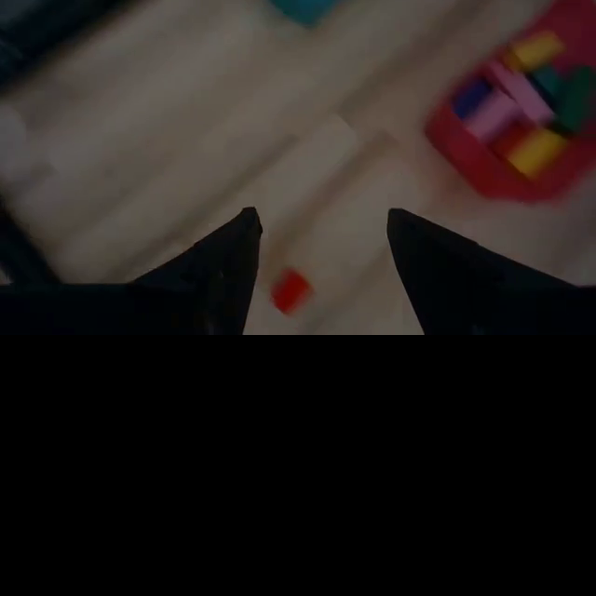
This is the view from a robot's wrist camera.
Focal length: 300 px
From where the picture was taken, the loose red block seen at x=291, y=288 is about 11 inches away.
